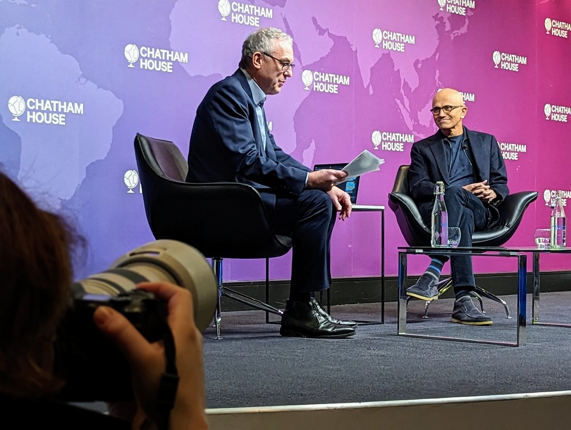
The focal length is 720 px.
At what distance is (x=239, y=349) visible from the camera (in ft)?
8.91

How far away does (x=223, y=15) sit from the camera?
165 inches

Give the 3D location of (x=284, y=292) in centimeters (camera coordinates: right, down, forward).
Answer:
(-1, 48, 441)

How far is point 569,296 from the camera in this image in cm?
559

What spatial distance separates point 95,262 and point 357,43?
4.41 meters

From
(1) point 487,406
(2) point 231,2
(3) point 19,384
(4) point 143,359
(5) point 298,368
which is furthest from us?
(2) point 231,2

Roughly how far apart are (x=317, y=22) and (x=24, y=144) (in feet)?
6.84

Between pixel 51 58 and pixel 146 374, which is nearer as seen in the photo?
pixel 146 374

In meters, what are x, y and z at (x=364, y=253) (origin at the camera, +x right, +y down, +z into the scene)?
(0.54, 0.27, 4.93)

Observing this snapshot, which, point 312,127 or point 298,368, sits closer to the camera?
point 298,368

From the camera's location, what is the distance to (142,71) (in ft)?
12.7

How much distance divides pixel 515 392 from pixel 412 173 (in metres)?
2.40

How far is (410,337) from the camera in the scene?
3.12 metres

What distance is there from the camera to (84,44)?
3.64 metres

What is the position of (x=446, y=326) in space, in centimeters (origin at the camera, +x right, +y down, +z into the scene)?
(79, 55, 356)

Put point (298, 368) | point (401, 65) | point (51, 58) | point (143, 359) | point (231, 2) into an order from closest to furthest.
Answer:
point (143, 359)
point (298, 368)
point (51, 58)
point (231, 2)
point (401, 65)

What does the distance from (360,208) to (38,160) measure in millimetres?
1610

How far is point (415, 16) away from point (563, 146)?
75.8 inches

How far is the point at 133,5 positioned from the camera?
3.83 metres

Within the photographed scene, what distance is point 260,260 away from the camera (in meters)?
4.36

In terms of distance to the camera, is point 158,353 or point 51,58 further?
point 51,58

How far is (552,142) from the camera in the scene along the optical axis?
6105 millimetres

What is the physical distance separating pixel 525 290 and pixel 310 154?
207 cm
